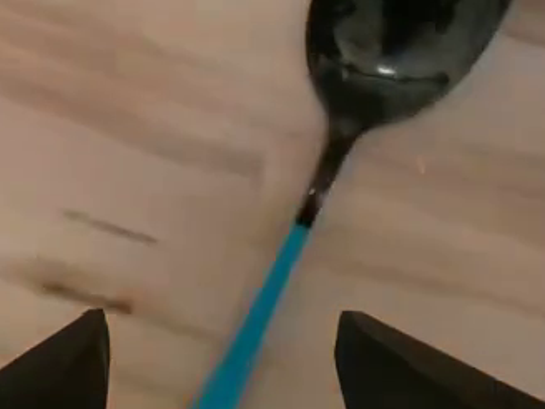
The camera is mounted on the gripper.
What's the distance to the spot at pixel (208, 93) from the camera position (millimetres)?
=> about 154 mm
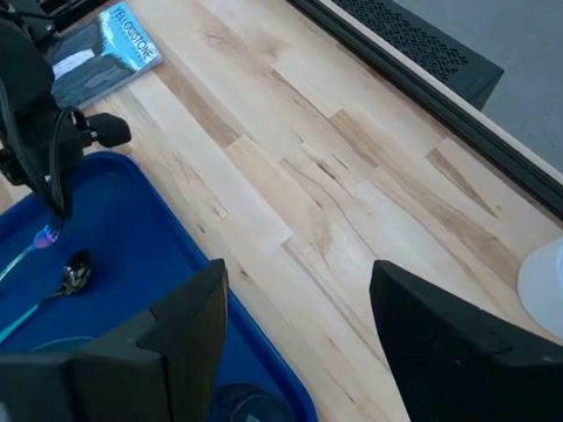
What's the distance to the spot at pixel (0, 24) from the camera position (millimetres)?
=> about 280 mm
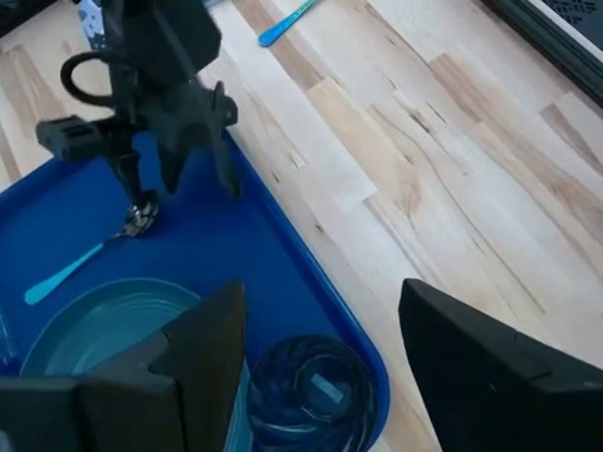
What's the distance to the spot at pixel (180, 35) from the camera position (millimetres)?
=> about 275 mm
